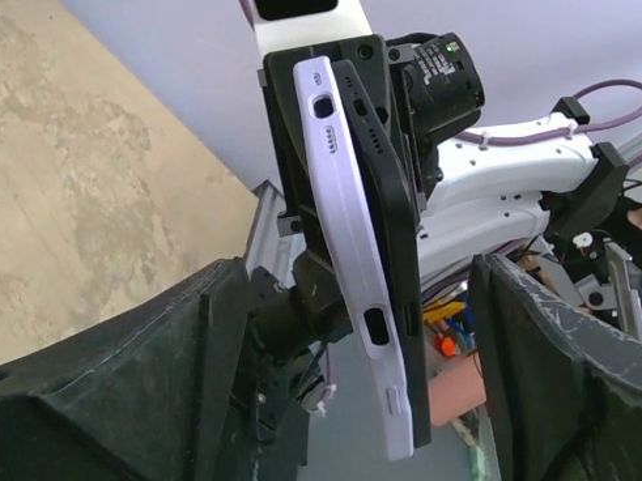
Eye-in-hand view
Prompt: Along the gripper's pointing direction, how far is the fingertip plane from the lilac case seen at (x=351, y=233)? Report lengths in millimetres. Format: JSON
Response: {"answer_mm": 13}

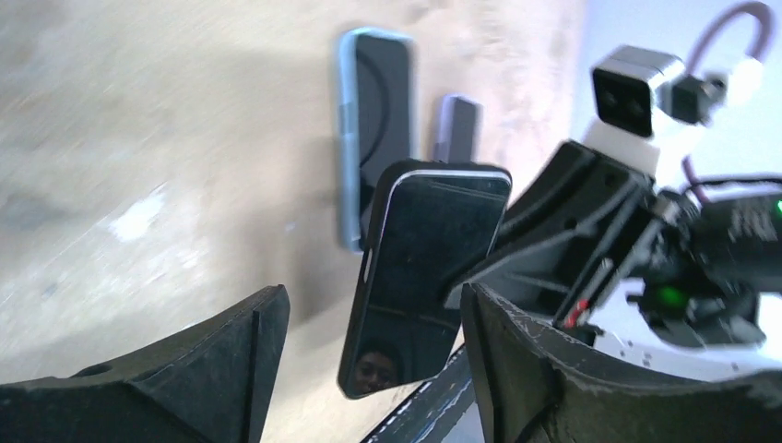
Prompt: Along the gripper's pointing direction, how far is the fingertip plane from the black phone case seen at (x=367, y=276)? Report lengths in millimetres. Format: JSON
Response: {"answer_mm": 30}

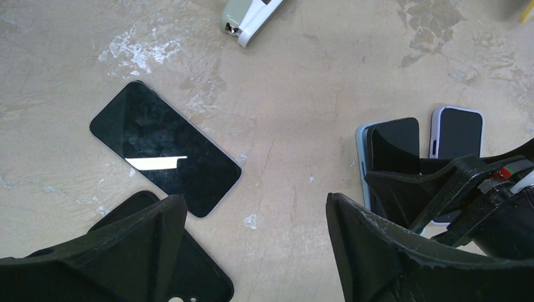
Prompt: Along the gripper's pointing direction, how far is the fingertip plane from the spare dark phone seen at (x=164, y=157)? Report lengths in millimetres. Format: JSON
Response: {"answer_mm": 98}

